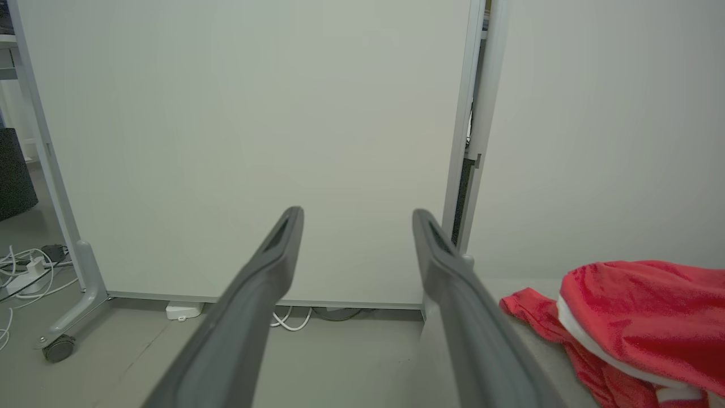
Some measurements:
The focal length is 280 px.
Say the depth of the point at (555, 364).
28.1 centimeters
quick check: the point at (413, 299) or the point at (651, 283) closer to cam?
The point at (651, 283)
the depth at the point at (651, 281)?
23.5 centimeters
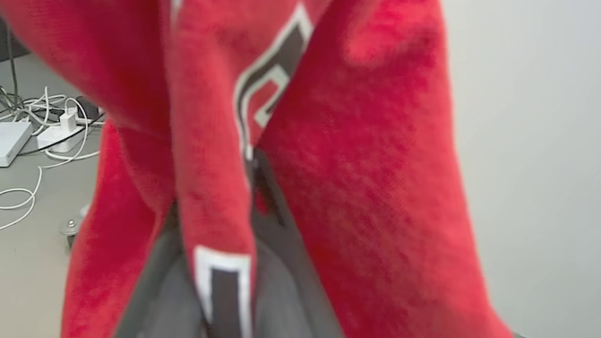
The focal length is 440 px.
Say the depth of the point at (579, 95).
52.3 centimeters
quick check: the point at (26, 290) or the point at (600, 151) closer to cam?
The point at (600, 151)
the depth at the point at (571, 73)?
51.6 centimeters
